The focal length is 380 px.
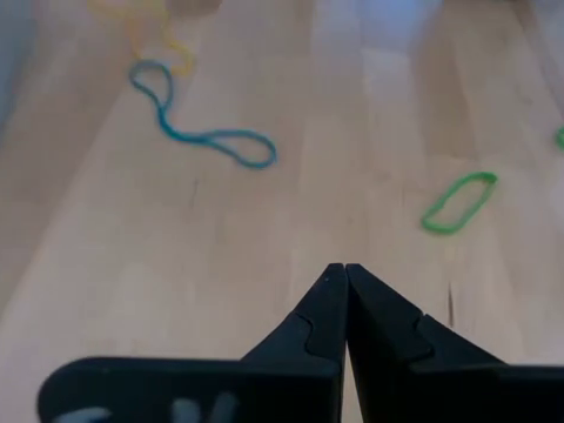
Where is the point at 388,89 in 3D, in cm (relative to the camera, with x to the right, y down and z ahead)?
(9.4, -10.7, 33.1)

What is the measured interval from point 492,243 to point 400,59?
7.96 inches

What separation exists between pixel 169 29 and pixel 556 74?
0.39 m

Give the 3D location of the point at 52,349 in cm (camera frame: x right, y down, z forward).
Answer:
(-11.0, 6.7, 18.5)

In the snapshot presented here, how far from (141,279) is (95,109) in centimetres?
14.1

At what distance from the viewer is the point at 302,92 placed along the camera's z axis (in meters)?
0.32

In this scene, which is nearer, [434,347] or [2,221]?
[434,347]

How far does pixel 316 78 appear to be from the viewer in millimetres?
328

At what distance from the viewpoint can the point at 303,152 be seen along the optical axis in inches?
10.93

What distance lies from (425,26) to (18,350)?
44.1cm

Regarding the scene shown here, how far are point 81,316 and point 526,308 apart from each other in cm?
25.3

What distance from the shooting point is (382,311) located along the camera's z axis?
74 millimetres

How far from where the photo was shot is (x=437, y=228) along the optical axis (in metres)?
0.25

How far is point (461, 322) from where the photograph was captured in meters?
0.21

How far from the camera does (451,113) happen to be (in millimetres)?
323

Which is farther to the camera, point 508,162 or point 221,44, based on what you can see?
point 221,44

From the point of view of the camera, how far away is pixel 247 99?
0.996ft

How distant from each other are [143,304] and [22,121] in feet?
0.54

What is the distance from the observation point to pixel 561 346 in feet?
0.70

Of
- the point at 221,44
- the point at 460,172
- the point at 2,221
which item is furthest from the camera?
the point at 221,44

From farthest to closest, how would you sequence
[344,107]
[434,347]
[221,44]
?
1. [221,44]
2. [344,107]
3. [434,347]

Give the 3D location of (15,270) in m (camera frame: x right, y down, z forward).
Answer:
(-0.141, 0.032, 0.206)

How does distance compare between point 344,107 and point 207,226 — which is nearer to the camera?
point 207,226
